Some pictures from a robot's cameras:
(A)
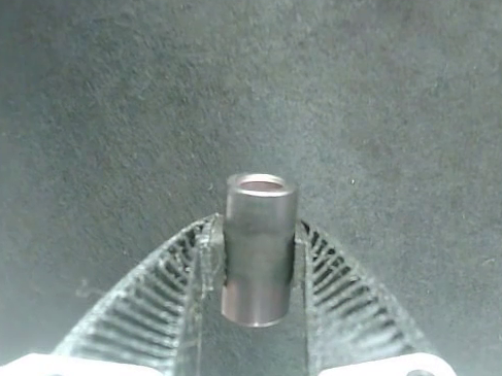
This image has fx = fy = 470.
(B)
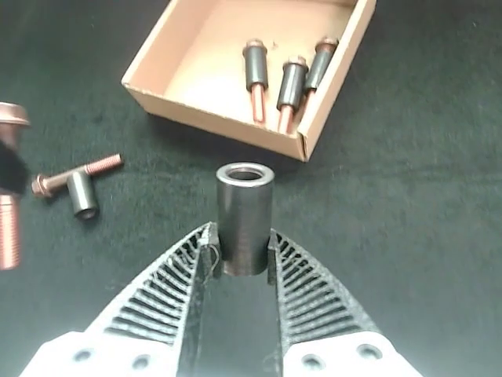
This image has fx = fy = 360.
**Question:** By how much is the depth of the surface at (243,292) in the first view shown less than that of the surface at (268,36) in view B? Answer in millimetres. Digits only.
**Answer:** 193

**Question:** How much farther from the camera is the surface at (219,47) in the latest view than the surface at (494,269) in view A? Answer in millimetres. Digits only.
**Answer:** 109

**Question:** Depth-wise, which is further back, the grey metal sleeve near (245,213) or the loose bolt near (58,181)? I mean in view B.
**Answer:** loose bolt

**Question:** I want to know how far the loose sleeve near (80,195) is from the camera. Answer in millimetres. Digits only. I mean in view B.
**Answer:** 283

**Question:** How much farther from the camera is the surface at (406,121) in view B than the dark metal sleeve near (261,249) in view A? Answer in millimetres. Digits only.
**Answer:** 140

